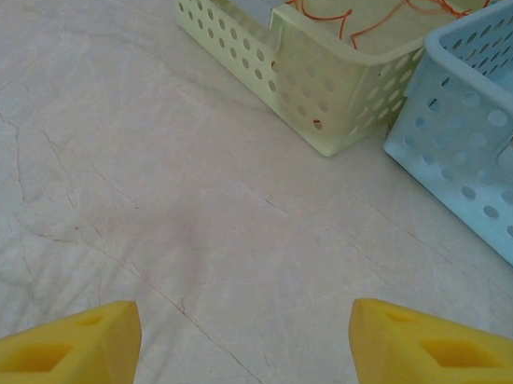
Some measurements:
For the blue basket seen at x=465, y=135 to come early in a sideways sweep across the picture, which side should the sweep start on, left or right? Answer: right
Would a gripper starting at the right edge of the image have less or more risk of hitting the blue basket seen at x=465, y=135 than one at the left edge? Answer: more
